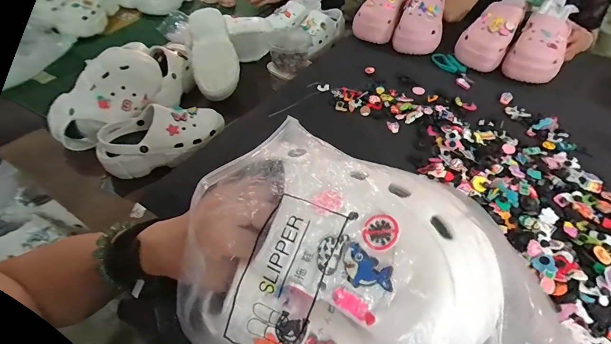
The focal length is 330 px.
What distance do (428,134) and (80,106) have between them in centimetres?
67.0

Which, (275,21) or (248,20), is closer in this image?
(248,20)

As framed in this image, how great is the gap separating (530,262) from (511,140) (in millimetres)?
261

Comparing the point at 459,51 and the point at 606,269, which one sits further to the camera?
the point at 459,51

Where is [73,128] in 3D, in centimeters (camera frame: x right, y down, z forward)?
(-47.0, -8.8, 66.6)

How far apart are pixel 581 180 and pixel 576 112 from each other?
9.04 inches

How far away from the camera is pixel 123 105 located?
65.5cm

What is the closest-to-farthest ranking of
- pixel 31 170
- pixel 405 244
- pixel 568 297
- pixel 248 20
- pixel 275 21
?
pixel 405 244, pixel 568 297, pixel 31 170, pixel 248 20, pixel 275 21

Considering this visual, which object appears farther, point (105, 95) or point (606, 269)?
point (105, 95)

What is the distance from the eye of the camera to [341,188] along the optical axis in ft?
0.788

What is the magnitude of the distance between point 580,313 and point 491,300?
0.333 m

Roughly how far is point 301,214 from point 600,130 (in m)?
0.751

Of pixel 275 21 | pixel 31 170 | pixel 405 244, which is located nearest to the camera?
pixel 405 244

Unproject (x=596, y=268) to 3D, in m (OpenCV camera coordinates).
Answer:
(0.393, 0.130, 0.445)

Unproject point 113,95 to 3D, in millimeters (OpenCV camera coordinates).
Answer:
(-373, -148, 639)

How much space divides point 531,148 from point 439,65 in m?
0.294

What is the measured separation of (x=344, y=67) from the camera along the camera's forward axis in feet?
2.525

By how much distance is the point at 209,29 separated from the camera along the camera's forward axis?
0.811 metres

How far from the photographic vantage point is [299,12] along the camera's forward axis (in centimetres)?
102.7

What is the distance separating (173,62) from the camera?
79.8 centimetres

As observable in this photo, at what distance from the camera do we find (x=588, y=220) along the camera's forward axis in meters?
0.505

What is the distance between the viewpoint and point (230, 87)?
80.8 cm

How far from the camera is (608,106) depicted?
2.341ft
